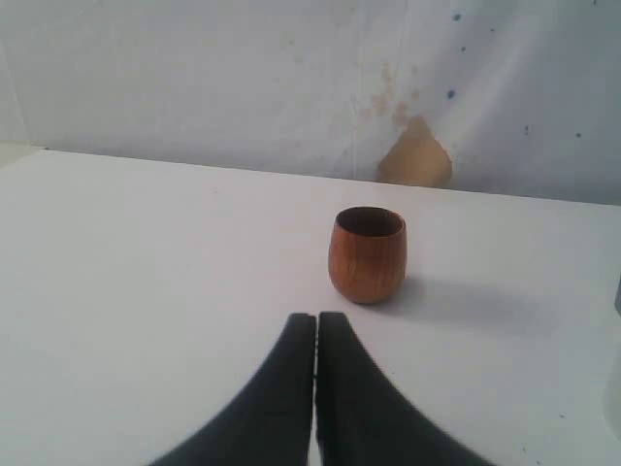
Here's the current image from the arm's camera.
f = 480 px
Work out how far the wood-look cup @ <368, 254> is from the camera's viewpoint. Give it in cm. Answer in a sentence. It's roughly 42.4 cm from the lens.
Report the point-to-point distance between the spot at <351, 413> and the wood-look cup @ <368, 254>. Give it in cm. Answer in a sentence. I get 35.4 cm.
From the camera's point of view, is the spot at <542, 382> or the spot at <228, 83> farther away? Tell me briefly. Farther: the spot at <228, 83>
